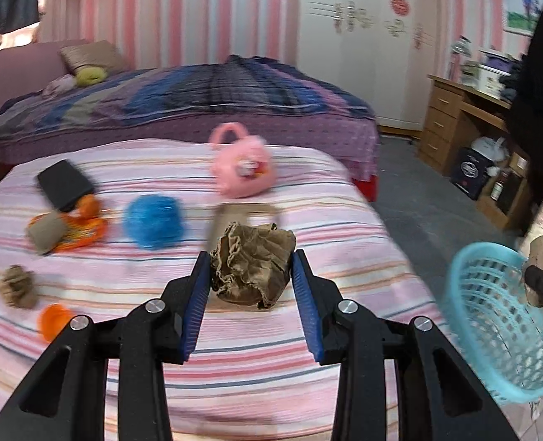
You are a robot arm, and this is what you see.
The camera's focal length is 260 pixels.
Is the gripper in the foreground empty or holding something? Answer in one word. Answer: Holding
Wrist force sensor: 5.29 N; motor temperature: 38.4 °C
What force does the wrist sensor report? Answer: 5.29 N
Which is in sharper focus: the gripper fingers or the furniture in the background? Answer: The gripper fingers
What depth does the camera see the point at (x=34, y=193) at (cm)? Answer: 30.2
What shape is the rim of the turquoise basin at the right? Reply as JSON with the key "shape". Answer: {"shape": "round"}
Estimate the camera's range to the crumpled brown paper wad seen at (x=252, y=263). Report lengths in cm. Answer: 11.6
